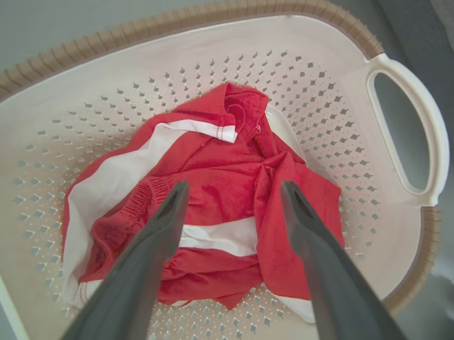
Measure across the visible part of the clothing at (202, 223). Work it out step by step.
Physical size ≈ 20.1 cm
Edge pixels: (202, 298), (204, 95)
Size in pixels = √((204 - 202)² + (298 - 95)²) = 203 px
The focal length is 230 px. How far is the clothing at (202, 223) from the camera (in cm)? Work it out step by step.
Distance = focal length · physical size / size in pixels = 230 · 20.1 / 203 = 22.8 cm
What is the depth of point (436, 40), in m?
0.219
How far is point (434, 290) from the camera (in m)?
0.370
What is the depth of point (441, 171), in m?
0.137
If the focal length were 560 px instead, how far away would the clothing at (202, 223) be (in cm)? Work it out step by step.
Distance = focal length · physical size / size in pixels = 560 · 20.1 / 203 = 55.4 cm
